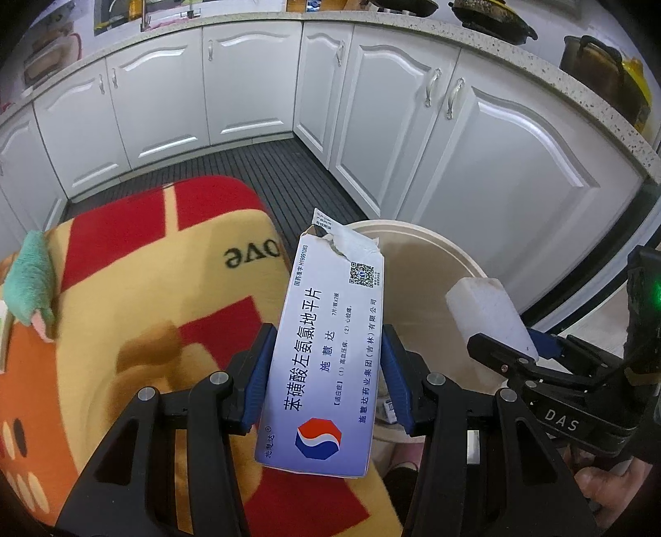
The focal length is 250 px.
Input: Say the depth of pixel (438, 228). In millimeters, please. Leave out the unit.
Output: 625
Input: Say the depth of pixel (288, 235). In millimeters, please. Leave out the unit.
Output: 901
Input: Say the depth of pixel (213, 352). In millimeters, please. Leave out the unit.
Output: 137
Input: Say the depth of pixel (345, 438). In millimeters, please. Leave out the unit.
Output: 81
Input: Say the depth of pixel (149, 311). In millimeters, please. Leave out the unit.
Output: 143
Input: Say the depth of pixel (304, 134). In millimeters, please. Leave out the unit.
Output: 1179
